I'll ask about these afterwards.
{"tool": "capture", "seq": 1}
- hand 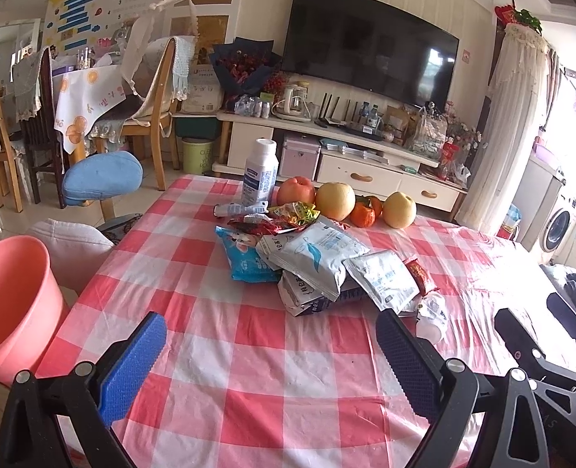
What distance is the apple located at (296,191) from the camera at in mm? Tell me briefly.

Estimated at 477 mm.

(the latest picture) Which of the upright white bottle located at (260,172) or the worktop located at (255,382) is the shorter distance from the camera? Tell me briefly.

The worktop, it seems.

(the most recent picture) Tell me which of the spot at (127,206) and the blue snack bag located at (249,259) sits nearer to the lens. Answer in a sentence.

The blue snack bag located at (249,259) is the nearer one.

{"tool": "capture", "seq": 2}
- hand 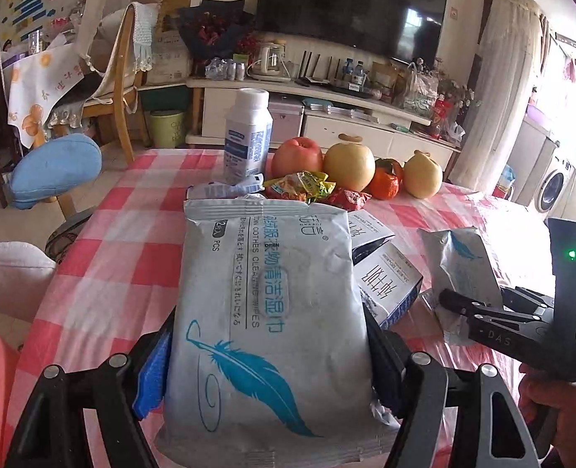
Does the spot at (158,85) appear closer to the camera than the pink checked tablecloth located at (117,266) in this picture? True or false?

false

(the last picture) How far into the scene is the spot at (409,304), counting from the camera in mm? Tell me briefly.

Depth: 220 mm.

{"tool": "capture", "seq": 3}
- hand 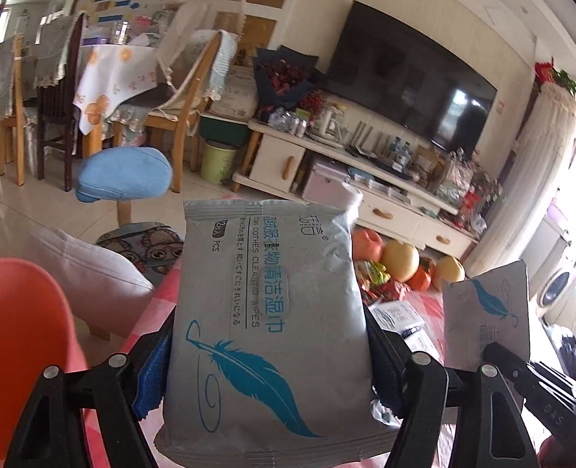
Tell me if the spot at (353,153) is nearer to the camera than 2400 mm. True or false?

true

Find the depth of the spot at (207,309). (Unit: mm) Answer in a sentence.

It's 95 mm away.

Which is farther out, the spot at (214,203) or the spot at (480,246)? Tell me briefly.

the spot at (480,246)

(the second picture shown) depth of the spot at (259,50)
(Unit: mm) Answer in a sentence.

It's roughly 1133 mm from the lens.

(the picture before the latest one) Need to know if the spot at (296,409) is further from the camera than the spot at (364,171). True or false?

false

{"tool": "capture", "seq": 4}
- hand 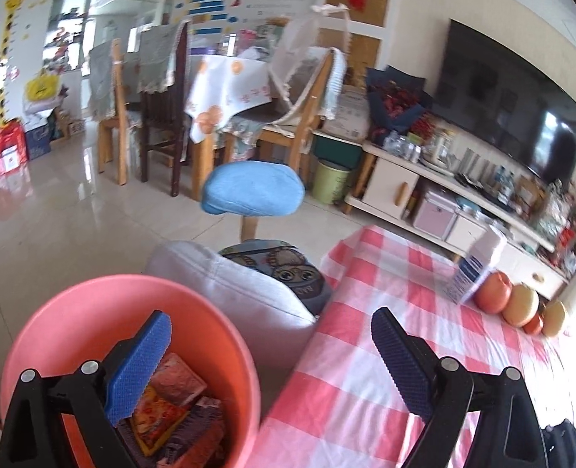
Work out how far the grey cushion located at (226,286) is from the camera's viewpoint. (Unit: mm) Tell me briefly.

Estimated at 292 mm.

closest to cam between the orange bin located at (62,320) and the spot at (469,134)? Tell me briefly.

Looks like the orange bin located at (62,320).

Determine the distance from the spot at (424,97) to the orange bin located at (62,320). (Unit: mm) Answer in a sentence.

It's about 1714 mm.

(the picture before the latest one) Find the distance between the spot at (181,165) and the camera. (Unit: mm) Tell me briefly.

Close to 1260 mm.

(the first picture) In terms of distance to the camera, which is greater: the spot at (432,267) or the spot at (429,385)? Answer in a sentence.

That's the spot at (432,267).

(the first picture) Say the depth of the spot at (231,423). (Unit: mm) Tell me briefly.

181 mm from the camera.

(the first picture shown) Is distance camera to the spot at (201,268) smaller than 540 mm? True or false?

true

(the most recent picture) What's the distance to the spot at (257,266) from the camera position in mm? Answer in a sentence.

That's 619 mm.

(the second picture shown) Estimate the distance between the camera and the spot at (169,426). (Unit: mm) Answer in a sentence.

That's 68 mm.

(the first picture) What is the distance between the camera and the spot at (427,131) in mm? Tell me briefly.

1407 mm from the camera.

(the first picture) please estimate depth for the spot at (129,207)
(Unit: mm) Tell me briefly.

About 1214 mm from the camera.

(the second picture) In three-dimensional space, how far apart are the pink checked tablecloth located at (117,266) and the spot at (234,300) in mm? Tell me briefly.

About 189 mm, straight-line.

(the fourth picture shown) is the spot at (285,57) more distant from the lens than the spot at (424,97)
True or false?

false

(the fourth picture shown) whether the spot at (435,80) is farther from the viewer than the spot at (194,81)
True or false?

true

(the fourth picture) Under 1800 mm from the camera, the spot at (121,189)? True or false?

true

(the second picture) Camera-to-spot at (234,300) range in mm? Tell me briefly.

Roughly 99 mm.

